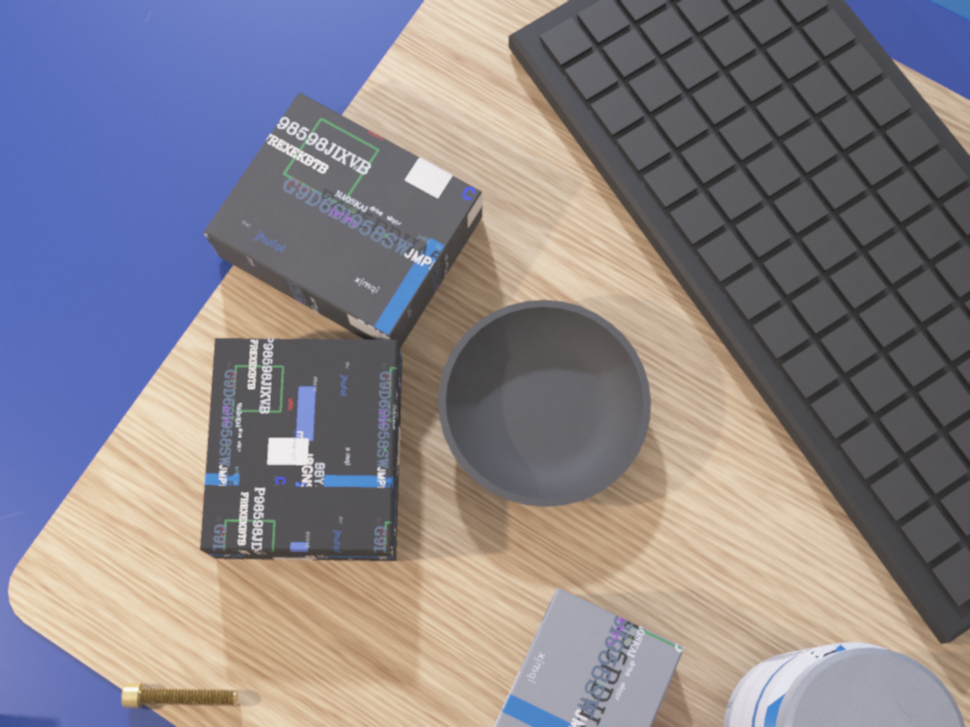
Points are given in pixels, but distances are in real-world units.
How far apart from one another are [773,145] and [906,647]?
0.207m

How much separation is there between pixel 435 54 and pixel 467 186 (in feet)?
0.264

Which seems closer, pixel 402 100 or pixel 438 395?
pixel 438 395

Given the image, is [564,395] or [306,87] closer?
[564,395]

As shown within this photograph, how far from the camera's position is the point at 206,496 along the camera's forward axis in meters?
0.475

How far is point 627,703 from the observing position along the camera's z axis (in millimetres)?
452

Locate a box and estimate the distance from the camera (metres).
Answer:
(303,450), 0.480 metres

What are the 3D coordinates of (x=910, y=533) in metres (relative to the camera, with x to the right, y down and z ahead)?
(0.161, 0.064, 0.486)

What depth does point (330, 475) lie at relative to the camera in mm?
477

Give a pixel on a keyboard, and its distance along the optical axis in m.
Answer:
[799, 239], 0.520 m

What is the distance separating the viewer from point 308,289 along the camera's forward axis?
49.9cm

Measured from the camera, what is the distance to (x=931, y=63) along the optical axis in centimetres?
55.7

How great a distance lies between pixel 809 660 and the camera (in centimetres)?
41.3

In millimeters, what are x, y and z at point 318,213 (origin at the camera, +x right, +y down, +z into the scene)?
(-66, -59, 507)

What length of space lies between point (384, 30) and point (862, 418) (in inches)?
10.28

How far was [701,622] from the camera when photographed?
49.4 centimetres

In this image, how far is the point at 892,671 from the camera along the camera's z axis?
1.295 ft

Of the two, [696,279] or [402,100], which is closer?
[696,279]

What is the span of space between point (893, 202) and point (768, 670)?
7.85 inches
